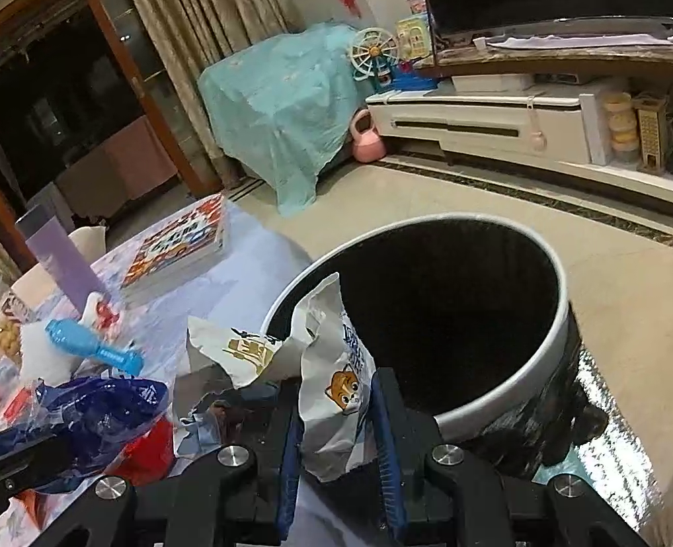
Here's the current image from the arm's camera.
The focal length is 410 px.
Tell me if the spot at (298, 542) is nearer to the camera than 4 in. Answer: No
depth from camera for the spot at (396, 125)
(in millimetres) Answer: 1768 mm
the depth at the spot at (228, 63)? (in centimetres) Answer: 228.3 cm
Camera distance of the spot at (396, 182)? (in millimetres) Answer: 1742 mm
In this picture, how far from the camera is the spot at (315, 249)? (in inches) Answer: 62.0 in
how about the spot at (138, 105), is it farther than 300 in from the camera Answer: No
